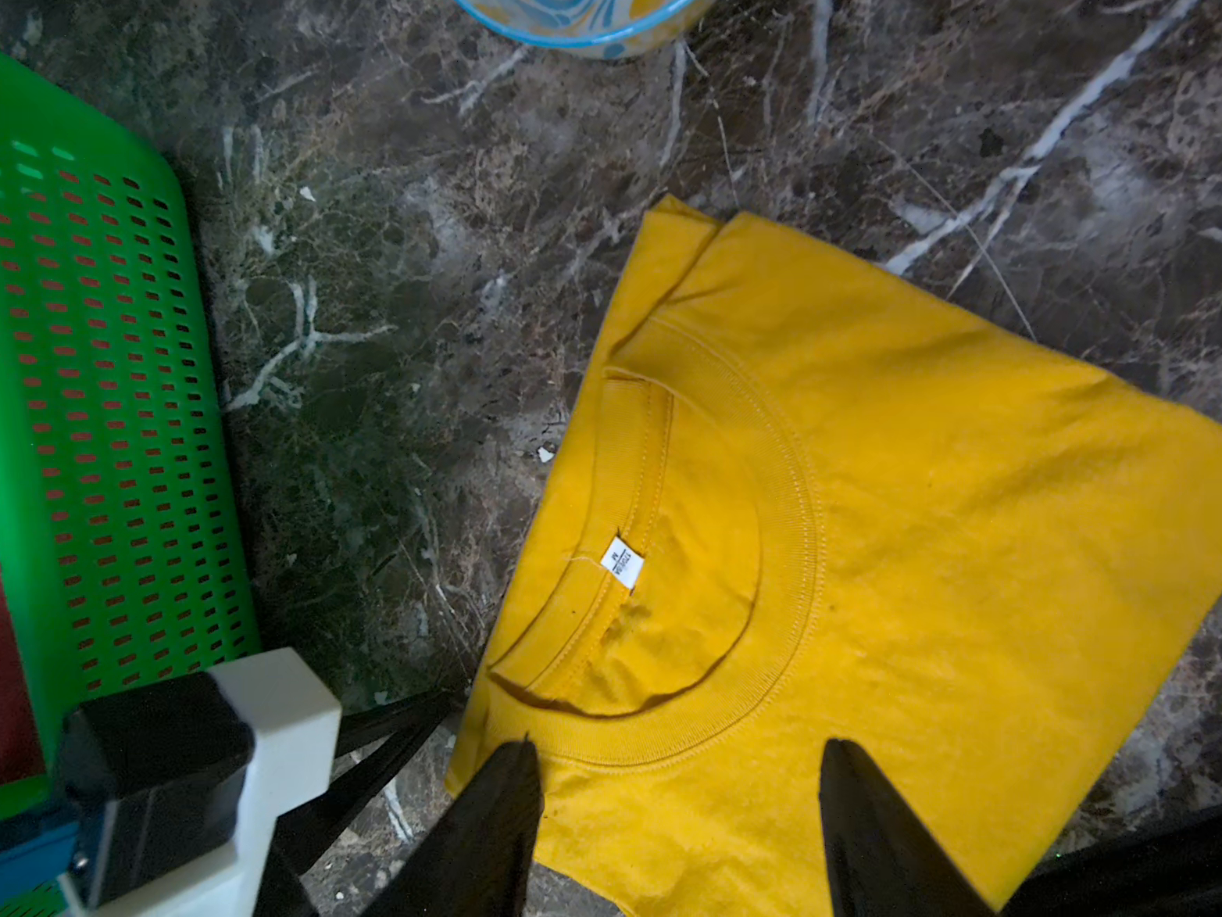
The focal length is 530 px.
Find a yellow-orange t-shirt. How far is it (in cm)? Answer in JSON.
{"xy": [941, 537], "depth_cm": 18.7}
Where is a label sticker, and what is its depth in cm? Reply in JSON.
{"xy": [624, 563], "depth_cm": 21.1}
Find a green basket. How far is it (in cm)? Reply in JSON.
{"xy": [56, 202], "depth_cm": 19.9}
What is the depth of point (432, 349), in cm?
23.6
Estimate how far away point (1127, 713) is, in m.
0.18
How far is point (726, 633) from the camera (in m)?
0.21
